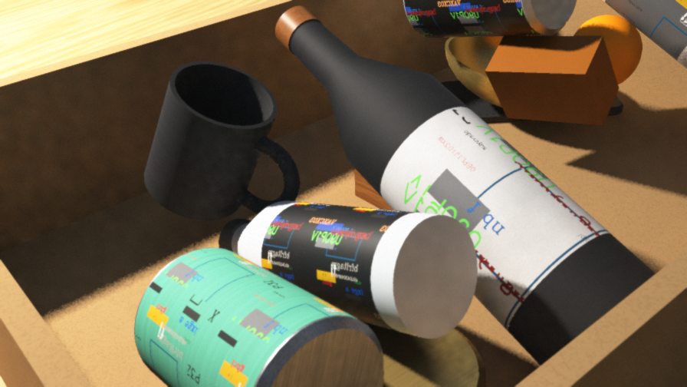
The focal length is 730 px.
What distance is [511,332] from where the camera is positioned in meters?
0.39

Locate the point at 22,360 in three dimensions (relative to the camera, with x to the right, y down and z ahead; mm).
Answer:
(-124, 64, 280)

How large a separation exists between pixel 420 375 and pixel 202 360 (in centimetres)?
11.2

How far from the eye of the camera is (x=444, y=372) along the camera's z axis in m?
0.36

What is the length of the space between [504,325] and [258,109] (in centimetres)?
21.1

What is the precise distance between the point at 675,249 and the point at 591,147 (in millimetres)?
139

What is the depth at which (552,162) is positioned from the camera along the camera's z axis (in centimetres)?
58.9

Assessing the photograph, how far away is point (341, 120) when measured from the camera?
0.45m

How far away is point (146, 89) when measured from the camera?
0.54m

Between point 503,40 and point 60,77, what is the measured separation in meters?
0.32

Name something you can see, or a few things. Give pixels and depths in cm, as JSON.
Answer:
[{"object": "mug", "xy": [211, 151], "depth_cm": 43.7}, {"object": "can", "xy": [248, 329], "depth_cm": 30.1}, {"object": "bottle", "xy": [474, 183], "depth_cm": 38.9}, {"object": "block", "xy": [553, 78], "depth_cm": 50.6}]

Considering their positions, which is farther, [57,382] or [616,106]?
[616,106]

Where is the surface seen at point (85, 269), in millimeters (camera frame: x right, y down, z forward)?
(-176, 51, 494)

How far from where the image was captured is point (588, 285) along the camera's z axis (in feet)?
1.15

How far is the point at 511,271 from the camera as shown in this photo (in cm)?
37.0

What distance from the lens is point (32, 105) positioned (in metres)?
0.48

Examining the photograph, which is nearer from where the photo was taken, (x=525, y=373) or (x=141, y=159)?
(x=525, y=373)

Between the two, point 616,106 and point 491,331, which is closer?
point 491,331
